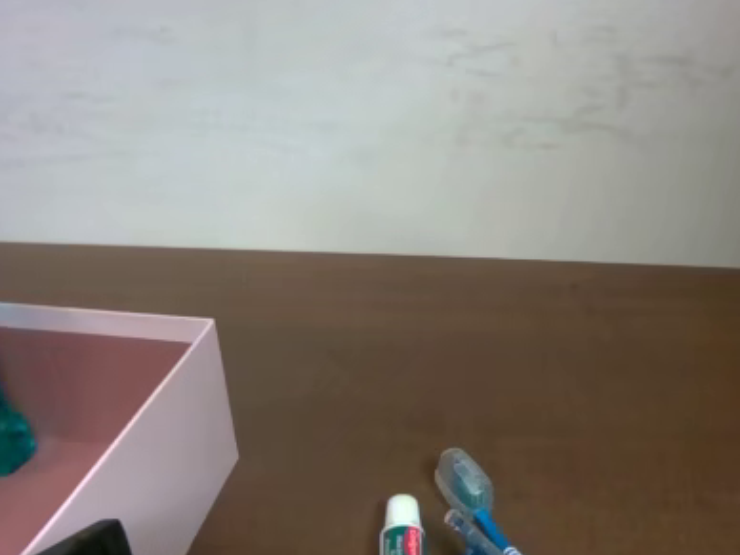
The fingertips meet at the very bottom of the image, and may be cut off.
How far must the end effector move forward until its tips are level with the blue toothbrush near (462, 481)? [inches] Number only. 7.4
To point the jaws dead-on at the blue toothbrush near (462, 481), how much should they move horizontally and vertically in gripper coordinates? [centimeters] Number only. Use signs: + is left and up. [-1.6, -13.5]
